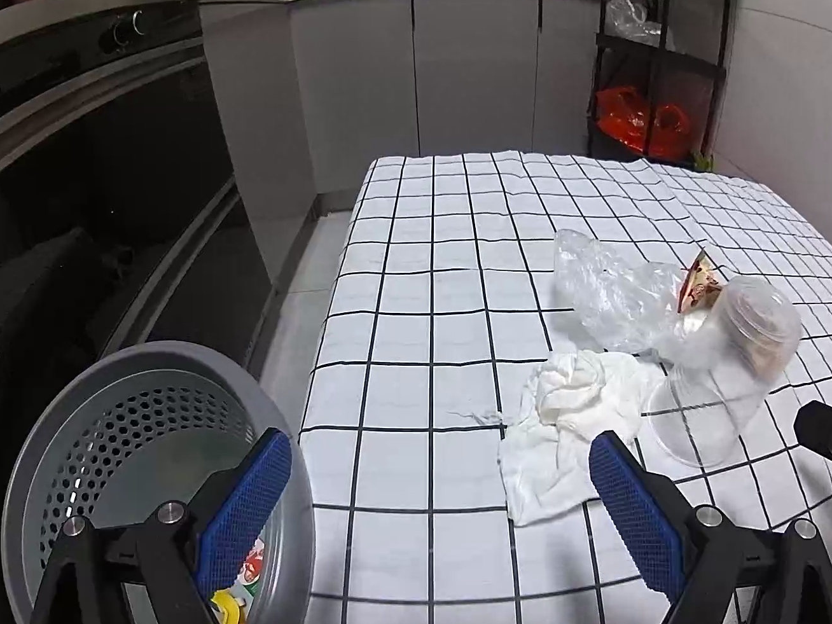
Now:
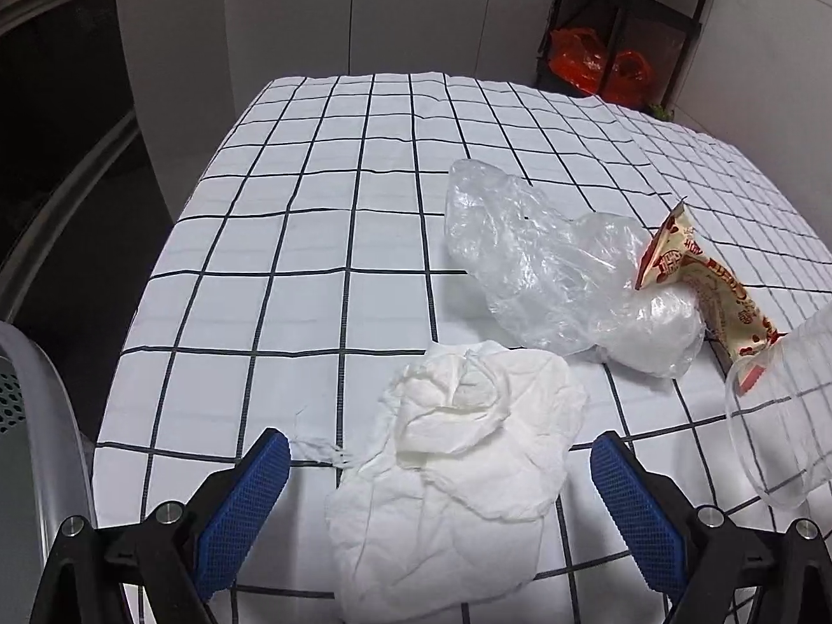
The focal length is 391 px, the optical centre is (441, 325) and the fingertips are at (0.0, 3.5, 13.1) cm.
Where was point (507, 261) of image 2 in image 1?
[592, 293]
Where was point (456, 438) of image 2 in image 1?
[576, 400]
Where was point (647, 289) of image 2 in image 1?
[685, 312]
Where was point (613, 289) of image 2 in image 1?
[659, 310]
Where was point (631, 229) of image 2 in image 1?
[673, 272]
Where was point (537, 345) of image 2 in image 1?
[613, 347]
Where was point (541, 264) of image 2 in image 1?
[613, 295]
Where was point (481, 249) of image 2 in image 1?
[576, 285]
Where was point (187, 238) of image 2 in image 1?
[355, 287]
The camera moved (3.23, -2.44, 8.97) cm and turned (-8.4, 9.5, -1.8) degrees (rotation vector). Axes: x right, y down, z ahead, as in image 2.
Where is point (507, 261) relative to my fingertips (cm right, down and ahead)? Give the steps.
Same point in image 1: (592, 293)
Lens distortion: too large to triangulate
Estimated depth ≈ 15.8 cm
Right of the camera = (x - centre x) × depth / focal length = (507 - 441) × 15.8 / 391 = 2.7 cm
Down from the camera = (y - centre y) × depth / focal length = (261 - 325) × 15.8 / 391 = -2.6 cm
Offset = (right, down, depth) - fingertips = (2.7, -2.6, 15.8) - (0.0, 3.5, 13.1) = (2.7, -6.1, 2.7) cm
If I closed now, would that point be between the fingertips? no
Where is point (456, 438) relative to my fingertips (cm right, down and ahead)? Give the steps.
Same point in image 1: (576, 400)
Lens distortion: small
Without the rotation = (576, 400) rotated by (8.4, -9.5, 1.8) degrees = (504, 343)
Shift in y = 343 - 438 = -95 px
Pixels from centre = 343 - 325 = 18 px
Depth = (focal length × move down - pixels from centre × move ahead) / shift = (391 × (-2.44) - 18 × 8.97) / (-95) = (-954.04 - 161.46) / (-95) = -1115.5 / (-95) = 11.7 cm
Right of the camera = (x - centre x) × depth / focal length = (456 - 441) × 11.7 / 391 = 0.4 cm
Down from the camera = (y - centre y) × depth / focal length = (438 - 325) × 11.7 / 391 = 3.4 cm
Offset = (right, down, depth) - fingertips = (0.4, 3.4, 11.7) - (0.0, 3.5, 13.1) = (0.4, -0.1, -1.4) cm
If I closed now, would that point be between the fingertips? yes
